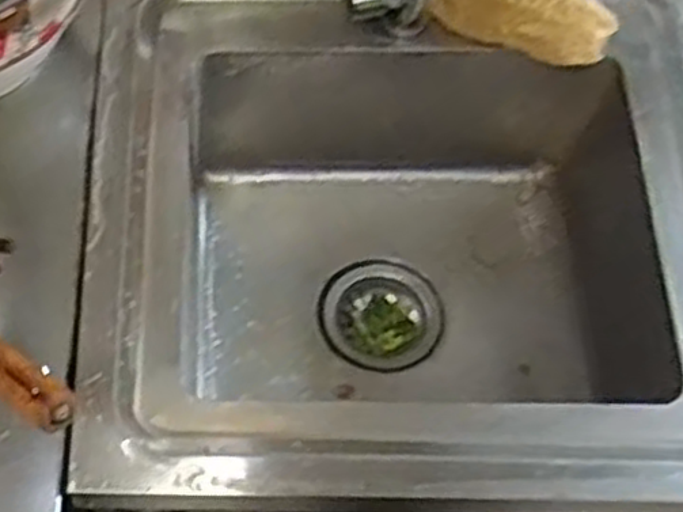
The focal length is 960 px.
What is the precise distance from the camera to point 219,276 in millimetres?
884

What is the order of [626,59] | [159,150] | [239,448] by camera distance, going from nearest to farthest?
1. [239,448]
2. [159,150]
3. [626,59]

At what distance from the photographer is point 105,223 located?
2.321 ft

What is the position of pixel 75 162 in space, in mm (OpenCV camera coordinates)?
(-213, -76, 760)

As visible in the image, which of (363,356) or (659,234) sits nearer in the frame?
(659,234)

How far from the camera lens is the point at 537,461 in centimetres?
66.0

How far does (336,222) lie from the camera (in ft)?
3.057

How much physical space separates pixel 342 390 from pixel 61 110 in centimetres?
33.9

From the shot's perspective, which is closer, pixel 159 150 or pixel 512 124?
pixel 159 150

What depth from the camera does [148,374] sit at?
2.145 feet

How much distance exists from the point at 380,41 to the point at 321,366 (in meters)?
0.276

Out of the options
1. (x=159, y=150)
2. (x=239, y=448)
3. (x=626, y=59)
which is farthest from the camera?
(x=626, y=59)

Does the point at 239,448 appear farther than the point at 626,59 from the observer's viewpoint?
No

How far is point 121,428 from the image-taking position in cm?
63.3

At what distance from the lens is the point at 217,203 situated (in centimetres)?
93.9

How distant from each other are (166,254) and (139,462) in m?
0.162

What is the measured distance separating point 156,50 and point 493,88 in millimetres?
337

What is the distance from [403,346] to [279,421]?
26.8 centimetres

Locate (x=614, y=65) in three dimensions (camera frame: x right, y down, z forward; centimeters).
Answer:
(21.4, -15.0, 83.7)

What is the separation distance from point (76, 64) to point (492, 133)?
41.8 cm

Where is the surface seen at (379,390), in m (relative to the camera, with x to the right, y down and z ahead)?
(0.032, 0.117, 0.840)

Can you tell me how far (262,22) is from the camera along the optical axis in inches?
34.14

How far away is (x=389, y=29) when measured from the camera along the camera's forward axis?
812 mm
